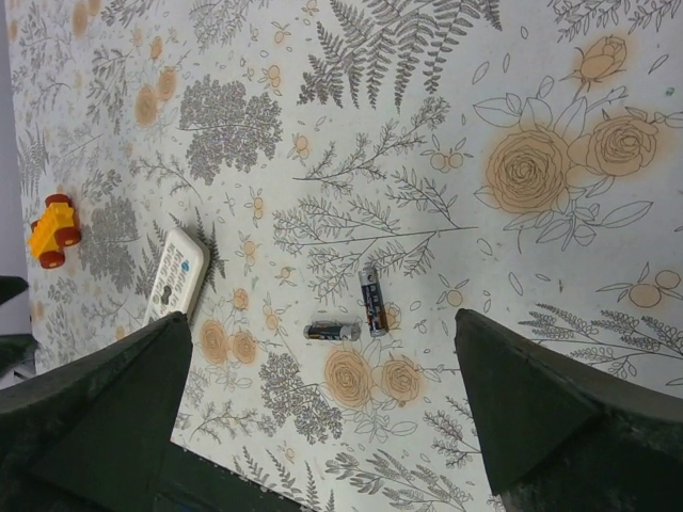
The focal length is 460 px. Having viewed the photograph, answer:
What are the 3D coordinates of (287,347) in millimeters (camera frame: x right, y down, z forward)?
(-41, 69, 346)

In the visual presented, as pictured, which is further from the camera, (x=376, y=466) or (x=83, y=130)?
(x=83, y=130)

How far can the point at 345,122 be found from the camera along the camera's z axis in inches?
11.74

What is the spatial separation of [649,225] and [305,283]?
0.21 meters

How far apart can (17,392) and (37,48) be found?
27.15 inches

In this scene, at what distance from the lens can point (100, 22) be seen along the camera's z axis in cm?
48.6

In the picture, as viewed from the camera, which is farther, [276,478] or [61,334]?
[61,334]

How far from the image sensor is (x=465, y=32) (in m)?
0.25

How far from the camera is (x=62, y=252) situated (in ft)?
1.94

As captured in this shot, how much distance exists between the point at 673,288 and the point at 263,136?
0.880 feet

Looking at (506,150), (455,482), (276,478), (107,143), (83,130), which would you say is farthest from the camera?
(83,130)

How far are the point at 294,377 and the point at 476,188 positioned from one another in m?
0.19

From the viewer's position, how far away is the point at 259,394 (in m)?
0.37

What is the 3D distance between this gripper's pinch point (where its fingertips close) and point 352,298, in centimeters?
15.6

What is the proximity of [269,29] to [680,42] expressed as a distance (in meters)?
0.25

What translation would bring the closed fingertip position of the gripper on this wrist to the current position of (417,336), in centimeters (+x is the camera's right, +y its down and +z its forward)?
(5.1, 2.8, 12.8)

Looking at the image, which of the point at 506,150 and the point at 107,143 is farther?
the point at 107,143

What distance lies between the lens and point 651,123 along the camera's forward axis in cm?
20.0

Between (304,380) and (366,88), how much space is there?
0.674ft

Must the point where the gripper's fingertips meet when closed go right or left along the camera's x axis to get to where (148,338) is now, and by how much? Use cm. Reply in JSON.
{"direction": "left", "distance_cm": 4.1}

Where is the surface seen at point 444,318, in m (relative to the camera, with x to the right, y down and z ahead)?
(0.058, 0.036, 0.265)

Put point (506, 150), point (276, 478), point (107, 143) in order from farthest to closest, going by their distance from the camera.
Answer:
point (107, 143) > point (276, 478) > point (506, 150)

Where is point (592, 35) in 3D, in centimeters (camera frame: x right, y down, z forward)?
(11.3, -9.9, 21.1)

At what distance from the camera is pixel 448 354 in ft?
0.87

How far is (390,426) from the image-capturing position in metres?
0.29

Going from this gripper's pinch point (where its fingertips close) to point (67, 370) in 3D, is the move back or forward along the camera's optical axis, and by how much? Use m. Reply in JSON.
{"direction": "back", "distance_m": 0.059}

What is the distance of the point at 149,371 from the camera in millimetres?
111
